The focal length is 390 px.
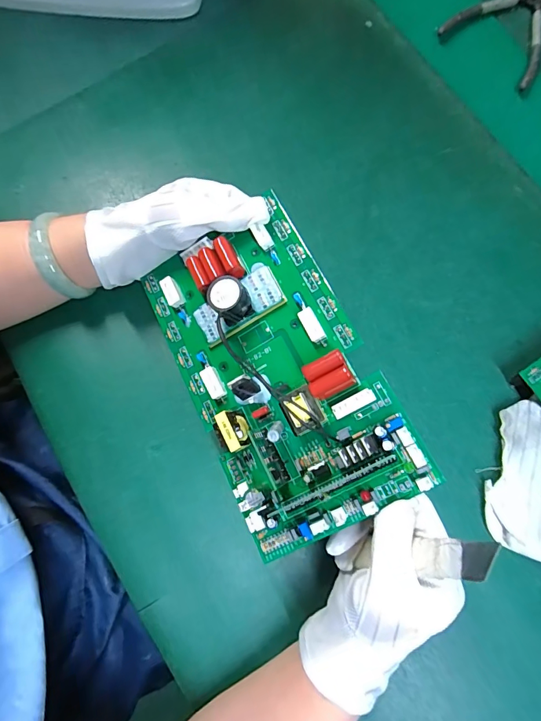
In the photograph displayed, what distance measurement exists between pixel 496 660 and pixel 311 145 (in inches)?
18.64

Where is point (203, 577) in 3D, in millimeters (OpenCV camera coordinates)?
(-54, 173, 314)

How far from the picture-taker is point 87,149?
371 millimetres

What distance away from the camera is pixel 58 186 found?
1.198 feet

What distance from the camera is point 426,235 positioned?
0.376 metres

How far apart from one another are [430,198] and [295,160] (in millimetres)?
138

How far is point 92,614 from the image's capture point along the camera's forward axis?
0.380m

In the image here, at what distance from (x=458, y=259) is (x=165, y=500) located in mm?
345

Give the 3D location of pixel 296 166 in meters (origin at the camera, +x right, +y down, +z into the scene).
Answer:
(0.025, -0.190, 0.374)

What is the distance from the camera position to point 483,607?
32.2 cm

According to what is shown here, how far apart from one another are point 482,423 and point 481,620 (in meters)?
0.157

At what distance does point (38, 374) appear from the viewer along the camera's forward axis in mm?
336

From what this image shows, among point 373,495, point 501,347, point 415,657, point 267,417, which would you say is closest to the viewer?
point 373,495

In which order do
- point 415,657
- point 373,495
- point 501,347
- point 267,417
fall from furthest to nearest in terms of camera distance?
1. point 501,347
2. point 415,657
3. point 267,417
4. point 373,495

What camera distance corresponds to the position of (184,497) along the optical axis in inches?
12.90

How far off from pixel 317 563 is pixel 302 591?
0.078ft

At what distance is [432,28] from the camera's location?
0.408 meters

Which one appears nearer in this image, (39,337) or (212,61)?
(39,337)

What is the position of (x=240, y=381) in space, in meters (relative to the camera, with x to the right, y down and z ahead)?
(-0.020, 0.014, 0.257)

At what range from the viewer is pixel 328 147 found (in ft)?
1.239

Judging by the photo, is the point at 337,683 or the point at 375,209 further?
the point at 375,209

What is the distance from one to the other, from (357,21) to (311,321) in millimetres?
371

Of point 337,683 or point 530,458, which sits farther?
point 530,458
